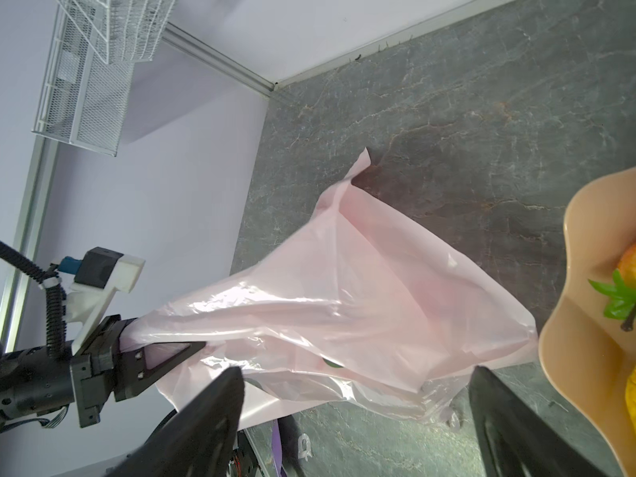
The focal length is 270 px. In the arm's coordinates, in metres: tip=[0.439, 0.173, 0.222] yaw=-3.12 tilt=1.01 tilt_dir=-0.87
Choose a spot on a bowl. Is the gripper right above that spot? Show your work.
Bowl: at (588, 353)
Spot straight below the gripper: (519, 334)
Offset right in the image ≈ 0.050 m
Offset up in the image ≈ -0.004 m
Image right, in the arm's axes = (cos(yaw), sin(yaw)) = (cos(-3.12), sin(-3.12)) = (-1.000, -0.022)
Image up, in the arm's axes = (-sin(yaw), cos(yaw)) = (0.022, -1.000)
Move = offset right * image right + offset up * image up = 0.050 * (-1.000, -0.022) + (-0.004) * (0.022, -1.000) = (-0.050, 0.003) m
Target = tip + move = (0.439, 0.173) + (-0.050, 0.003) = (0.389, 0.176) m
Length of the move = sqrt((-0.050)^2 + 0.003^2) = 0.050 m
Lined up (within 0.02 m)? 0.050 >= 0.02, so no
